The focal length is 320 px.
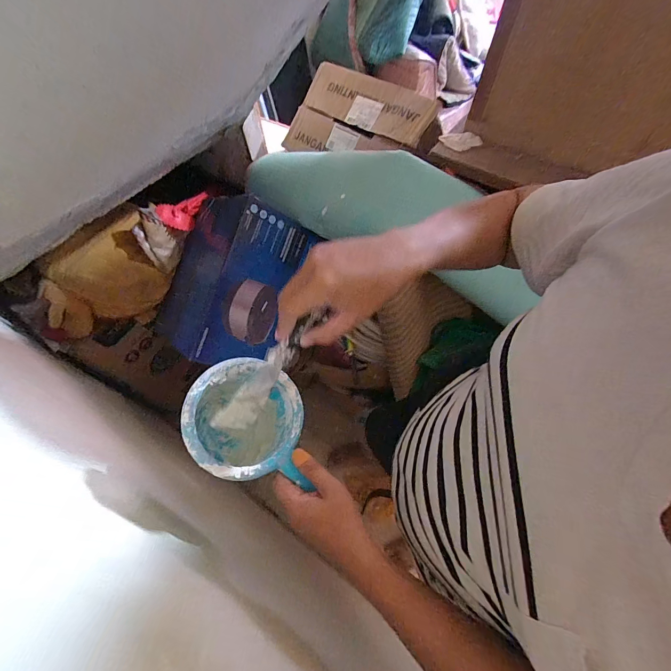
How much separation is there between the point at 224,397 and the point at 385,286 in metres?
0.331

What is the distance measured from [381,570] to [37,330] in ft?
3.186

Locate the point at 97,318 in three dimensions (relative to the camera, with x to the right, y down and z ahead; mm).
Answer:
(-648, -46, 884)

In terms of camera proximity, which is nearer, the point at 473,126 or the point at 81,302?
the point at 473,126

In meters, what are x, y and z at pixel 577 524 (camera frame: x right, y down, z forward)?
(0.153, 0.119, 0.205)

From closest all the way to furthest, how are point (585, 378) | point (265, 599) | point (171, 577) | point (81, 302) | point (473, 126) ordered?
point (585, 378), point (171, 577), point (265, 599), point (473, 126), point (81, 302)

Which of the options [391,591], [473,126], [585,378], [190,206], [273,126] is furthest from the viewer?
[273,126]

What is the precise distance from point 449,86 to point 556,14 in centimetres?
170.8

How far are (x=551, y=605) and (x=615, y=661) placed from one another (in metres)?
0.034

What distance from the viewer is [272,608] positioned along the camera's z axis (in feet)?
1.288

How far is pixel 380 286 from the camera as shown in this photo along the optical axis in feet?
0.993

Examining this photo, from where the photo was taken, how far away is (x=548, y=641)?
0.209m

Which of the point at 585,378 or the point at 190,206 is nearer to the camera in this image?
the point at 585,378

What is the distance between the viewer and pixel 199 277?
1013 millimetres

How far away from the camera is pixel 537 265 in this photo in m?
0.334

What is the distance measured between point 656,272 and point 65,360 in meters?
1.161

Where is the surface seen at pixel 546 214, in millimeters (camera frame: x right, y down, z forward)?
(221, -127, 340)

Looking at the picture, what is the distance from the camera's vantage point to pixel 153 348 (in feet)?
3.483

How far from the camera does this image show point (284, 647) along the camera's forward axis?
32.3cm

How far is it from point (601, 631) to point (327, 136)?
3.592 feet

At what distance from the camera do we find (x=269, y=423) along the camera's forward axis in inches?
19.39

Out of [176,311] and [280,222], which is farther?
[176,311]

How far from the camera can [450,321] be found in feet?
2.993
